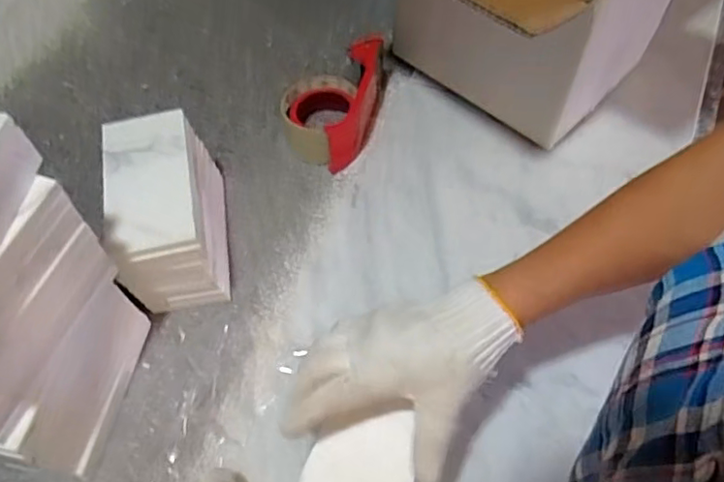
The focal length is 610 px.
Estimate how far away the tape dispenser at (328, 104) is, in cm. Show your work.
Edge pixels: (351, 44), (351, 164)
Real size ≈ 12.7 cm
Size in pixels = 164 − 44 = 120 px
Distance = focal length × real size / size in pixels = 610 × 12.7 / 120 = 64.6 cm
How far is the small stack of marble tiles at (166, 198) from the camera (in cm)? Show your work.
Edge pixels: (157, 112), (171, 310)
Real size ≈ 18.3 cm
Size in pixels = √((171 − 157)² + (310 − 112)²) = 198 px
Distance = focal length × real size / size in pixels = 610 × 18.3 / 198 = 56.4 cm
